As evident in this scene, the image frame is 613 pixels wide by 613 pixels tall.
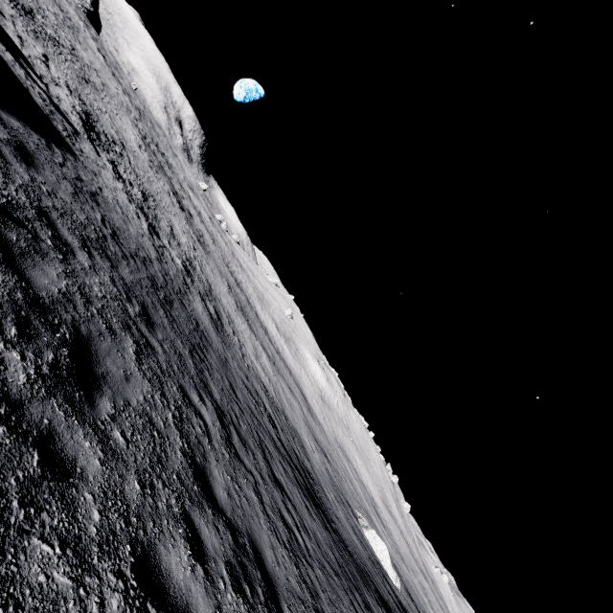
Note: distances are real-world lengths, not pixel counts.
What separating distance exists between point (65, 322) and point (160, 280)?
918cm

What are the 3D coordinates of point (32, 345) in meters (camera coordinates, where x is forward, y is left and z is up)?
(3.03, 2.71, -0.38)

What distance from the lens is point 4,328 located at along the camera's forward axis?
2828 mm

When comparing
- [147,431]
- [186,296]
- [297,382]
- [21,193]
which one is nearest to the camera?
[147,431]

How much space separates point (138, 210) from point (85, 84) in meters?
16.6

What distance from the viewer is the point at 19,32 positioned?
52.1 feet

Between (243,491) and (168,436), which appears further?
(243,491)

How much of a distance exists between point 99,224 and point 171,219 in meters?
20.5

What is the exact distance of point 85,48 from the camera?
38.7 m

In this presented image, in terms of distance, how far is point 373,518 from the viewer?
153 ft

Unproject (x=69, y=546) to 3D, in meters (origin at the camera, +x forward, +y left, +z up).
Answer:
(2.12, 1.64, -1.66)

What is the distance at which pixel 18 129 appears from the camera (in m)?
7.23

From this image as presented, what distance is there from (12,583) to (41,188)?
7.03m

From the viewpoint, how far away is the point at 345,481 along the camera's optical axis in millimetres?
39969

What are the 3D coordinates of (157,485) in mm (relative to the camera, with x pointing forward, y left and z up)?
(3539, 1720, -2063)

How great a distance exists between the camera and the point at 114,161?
63.9 feet

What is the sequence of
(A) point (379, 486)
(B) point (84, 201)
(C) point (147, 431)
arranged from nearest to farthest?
(C) point (147, 431), (B) point (84, 201), (A) point (379, 486)

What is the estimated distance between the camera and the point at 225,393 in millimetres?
10594

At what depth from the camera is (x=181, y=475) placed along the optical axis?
420 cm

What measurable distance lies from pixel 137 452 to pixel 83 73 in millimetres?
37132

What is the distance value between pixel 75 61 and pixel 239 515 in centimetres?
3755

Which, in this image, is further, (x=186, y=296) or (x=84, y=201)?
(x=186, y=296)

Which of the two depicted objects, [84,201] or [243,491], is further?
[84,201]
